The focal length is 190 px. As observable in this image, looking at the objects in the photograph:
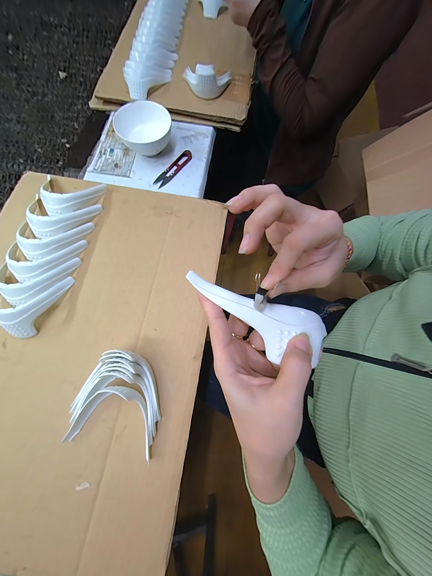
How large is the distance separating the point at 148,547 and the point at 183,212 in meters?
0.458

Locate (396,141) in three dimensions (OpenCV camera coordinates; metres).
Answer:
(0.463, -0.376, 0.497)

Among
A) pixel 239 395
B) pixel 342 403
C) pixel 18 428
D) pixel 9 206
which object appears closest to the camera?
pixel 239 395

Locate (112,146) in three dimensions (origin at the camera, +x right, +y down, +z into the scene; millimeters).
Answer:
(-245, -333, 458)

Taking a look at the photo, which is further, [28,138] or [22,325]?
[28,138]

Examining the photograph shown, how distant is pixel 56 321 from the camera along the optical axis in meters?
0.291

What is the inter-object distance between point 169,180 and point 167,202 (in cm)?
12.2

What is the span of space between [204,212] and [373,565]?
424mm

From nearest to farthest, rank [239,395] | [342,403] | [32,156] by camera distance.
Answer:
1. [239,395]
2. [342,403]
3. [32,156]

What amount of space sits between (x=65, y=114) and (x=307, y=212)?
28.68 inches

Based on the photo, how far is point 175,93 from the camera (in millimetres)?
492

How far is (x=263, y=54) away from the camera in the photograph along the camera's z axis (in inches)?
17.25

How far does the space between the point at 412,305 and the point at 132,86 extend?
0.679 m

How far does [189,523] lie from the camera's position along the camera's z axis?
839 mm

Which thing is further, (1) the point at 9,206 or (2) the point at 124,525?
(1) the point at 9,206

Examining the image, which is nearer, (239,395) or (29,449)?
(239,395)

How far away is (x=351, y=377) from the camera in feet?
0.659

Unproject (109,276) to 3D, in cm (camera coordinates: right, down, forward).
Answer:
(-17.2, -1.8, 31.3)

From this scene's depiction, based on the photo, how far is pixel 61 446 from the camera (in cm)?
25.1

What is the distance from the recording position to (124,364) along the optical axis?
0.766ft

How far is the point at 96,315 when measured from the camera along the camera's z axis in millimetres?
296

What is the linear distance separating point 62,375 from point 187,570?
107.4 cm

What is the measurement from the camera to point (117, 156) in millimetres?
453
